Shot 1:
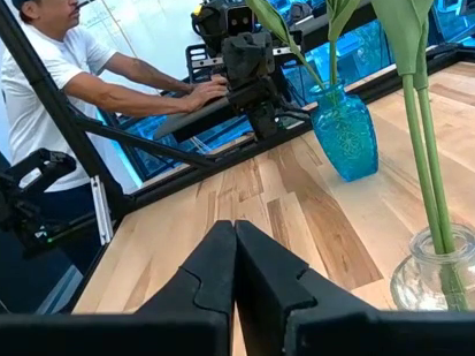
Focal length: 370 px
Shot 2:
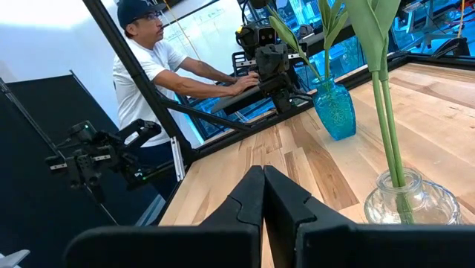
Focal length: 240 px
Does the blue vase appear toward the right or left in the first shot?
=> right
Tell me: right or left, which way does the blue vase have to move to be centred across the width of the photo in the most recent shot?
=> left
